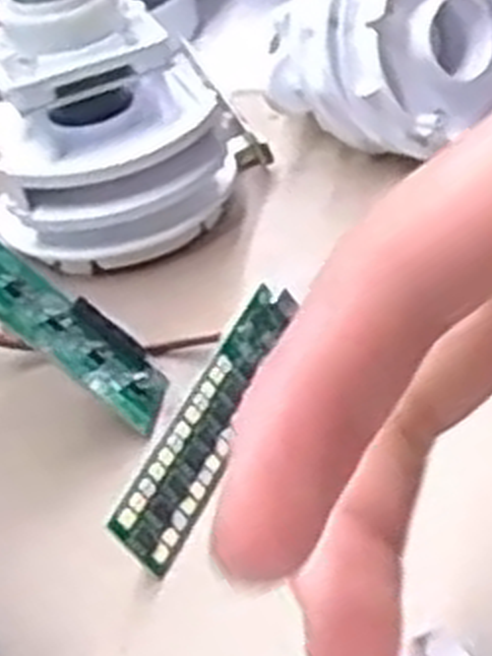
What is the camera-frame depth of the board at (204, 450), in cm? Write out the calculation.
Edge pixels: (284, 290), (132, 556)
Physical size parallel to the image plane ~ 6.9 cm
Apparent size = sqrt((284 - 132)**2 + (556 - 290)**2) = 306 px
Focal length ~ 1180 px
Distance = focal length * physical size / apparent size = 1180 * 6.9 / 306 = 26.6 cm
